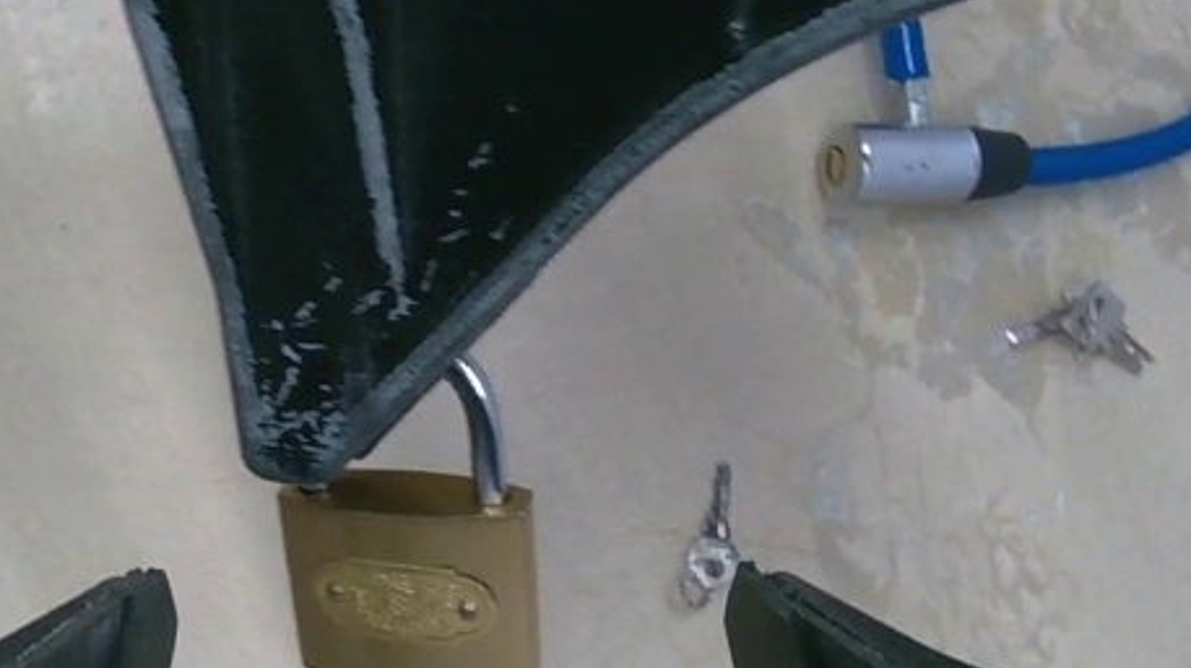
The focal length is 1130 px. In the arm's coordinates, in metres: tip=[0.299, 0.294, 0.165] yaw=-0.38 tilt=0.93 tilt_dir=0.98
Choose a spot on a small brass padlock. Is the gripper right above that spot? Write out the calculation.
Small brass padlock: at (412, 567)
Spot straight below the gripper: (423, 604)
Error right in the picture ≈ -0.002 m
Error up in the picture ≈ 0.006 m
Picture right, in the arm's axes = (cos(yaw), sin(yaw)) = (cos(-0.38), sin(-0.38)) = (0.929, -0.371)
Picture up, in the arm's axes = (-sin(yaw), cos(yaw)) = (0.371, 0.929)
Move = error right × picture right + error up × picture up = -0.002 × (0.929, -0.371) + 0.006 × (0.371, 0.929) = (0.000, 0.006) m
Target = tip + move = (0.299, 0.294) + (0.000, 0.006) = (0.299, 0.300) m
Distance to move = √(0.000² + 0.006²) = 0.006 m
Lined up (within 0.02 m)? 0.006 < 0.02, so yes
